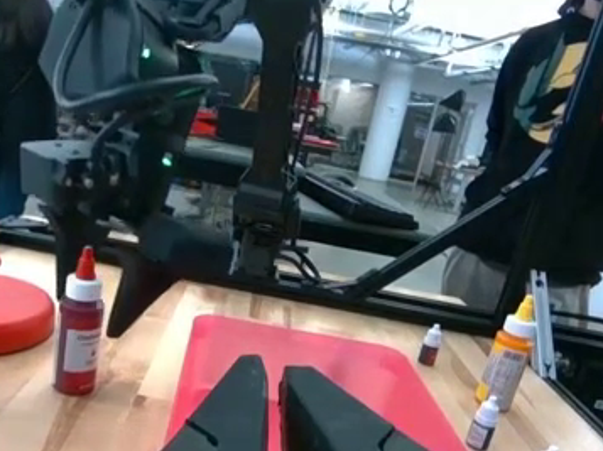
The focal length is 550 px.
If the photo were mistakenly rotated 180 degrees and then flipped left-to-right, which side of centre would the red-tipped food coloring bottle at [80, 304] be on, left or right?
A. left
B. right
A
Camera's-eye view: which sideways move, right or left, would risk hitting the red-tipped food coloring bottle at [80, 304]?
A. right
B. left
B
